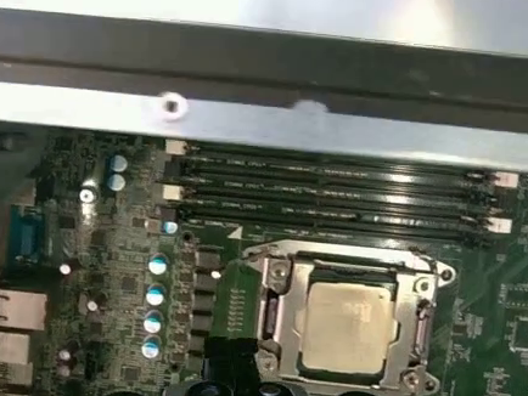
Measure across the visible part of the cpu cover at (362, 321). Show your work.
Real span ≈ 8.1 cm
Edge pixels: (258, 314), (429, 327)
Apparent span = √((429 − 258)² + (327 − 314)²) = 171 px
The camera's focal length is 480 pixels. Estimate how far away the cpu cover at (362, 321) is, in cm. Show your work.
Distance from the camera = focal length × real span / apparent span = 480 × 8.1 / 171 = 22.7 cm
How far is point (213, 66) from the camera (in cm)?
7.9
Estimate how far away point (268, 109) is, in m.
0.08
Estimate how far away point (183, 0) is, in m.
0.08
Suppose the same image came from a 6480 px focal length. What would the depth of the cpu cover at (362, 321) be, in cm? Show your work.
Distance from the camera = focal length × real span / apparent span = 6480 × 8.1 / 171 = 306.9 cm
